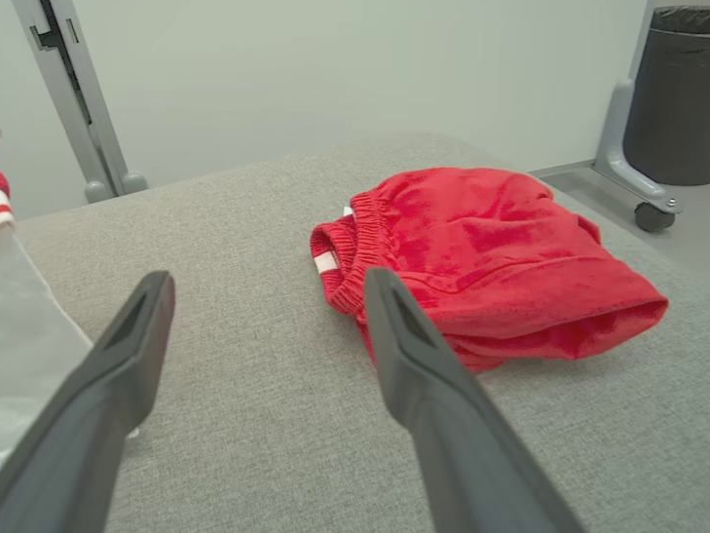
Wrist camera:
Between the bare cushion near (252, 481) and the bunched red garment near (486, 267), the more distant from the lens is the bunched red garment.
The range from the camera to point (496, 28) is 35.5 inches.
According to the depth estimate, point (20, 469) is 2.2 inches from the camera.
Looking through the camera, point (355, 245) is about 13.1 inches away.
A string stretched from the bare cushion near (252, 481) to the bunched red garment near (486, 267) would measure 6.6 inches.
